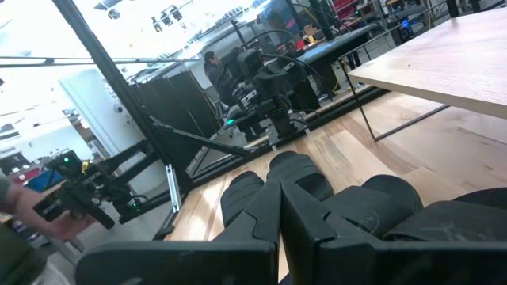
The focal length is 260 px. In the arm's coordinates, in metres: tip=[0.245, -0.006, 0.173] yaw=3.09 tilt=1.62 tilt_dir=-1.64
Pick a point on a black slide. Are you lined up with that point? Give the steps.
Black slide: pixel (245, 186)
Going straight down, the gripper lands: below the picture
Offset right in the picture: about -0.107 m
Offset up in the picture: about 0.364 m
Picture right, in the arm's axes = (cos(yaw), sin(yaw)) = (cos(3.09), sin(3.09)) = (-0.999, 0.052)
Picture up, in the arm's axes = (-sin(yaw), cos(yaw)) = (-0.052, -0.999)
Move = offset right * picture right + offset up * picture up = -0.107 * (-0.999, 0.052) + 0.364 * (-0.052, -0.999) = (0.088, -0.369) m
New position = tip + move = (0.245, -0.006) + (0.088, -0.369) = (0.333, -0.375) m
Distance to move = sqrt(0.088^2 + (-0.369)^2) = 0.379 m
Lined up (within 0.02 m)? 0.379 >= 0.02, so no
